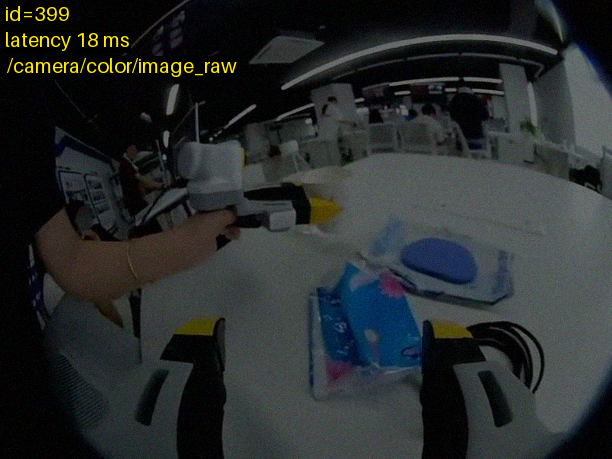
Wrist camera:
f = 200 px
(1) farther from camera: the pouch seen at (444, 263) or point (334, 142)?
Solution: point (334, 142)
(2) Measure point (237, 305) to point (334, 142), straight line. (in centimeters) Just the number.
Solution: 354.6
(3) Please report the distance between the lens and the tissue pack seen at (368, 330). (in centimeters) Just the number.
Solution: 16.5
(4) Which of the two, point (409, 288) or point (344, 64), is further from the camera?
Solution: point (344, 64)
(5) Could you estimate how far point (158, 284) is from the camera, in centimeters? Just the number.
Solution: 34.5
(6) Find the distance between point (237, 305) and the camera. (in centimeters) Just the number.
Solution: 25.6
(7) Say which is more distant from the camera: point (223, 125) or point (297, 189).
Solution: point (223, 125)
